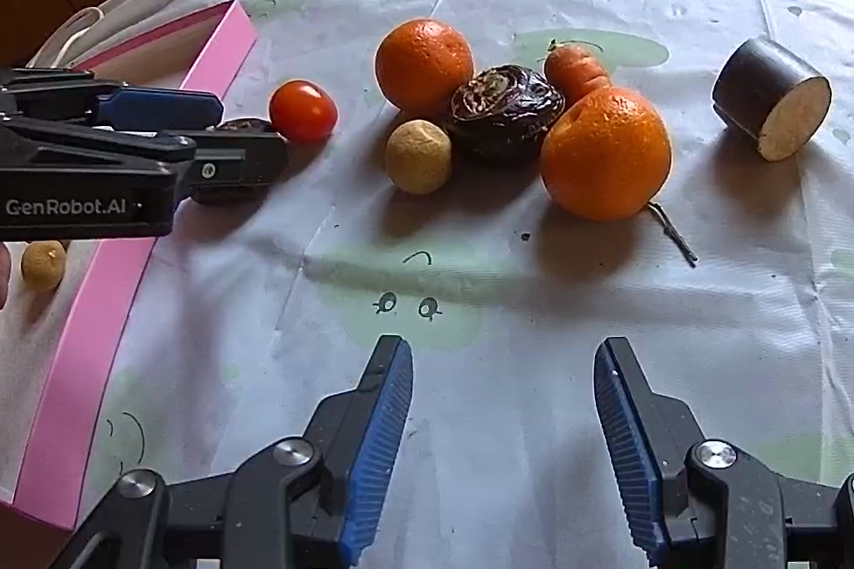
(1) Determine the physical width of the tan fruit at x=419, y=148. I need it in mm. No need to be exact. Number only.
Solution: 23
(2) Looking at this photo, what's the depth of the tan fruit at x=419, y=148 (mm)? No need to be exact. Number only.
Solution: 174
(3) Estimate how far from the lens the tomato is. I need it in mm. No need to be exact. Number only.
Solution: 211
(4) the depth at the small potato at x=45, y=259 (mm)? No need to be exact. Number only.
Solution: 195
